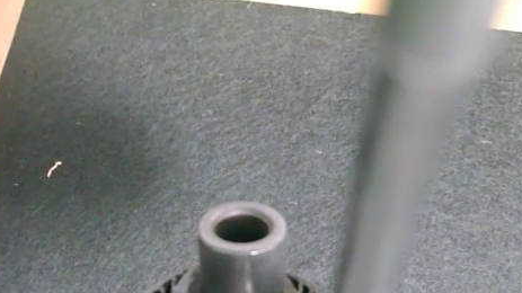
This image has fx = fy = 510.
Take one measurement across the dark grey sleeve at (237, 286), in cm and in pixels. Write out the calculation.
Real size ≈ 1.9 cm
Opposite edges: (201, 286), (283, 286)
Apparent size = 283 − 201 = 82 px
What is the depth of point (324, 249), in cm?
19.9
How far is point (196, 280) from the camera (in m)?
0.12
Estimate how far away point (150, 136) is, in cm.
20.1
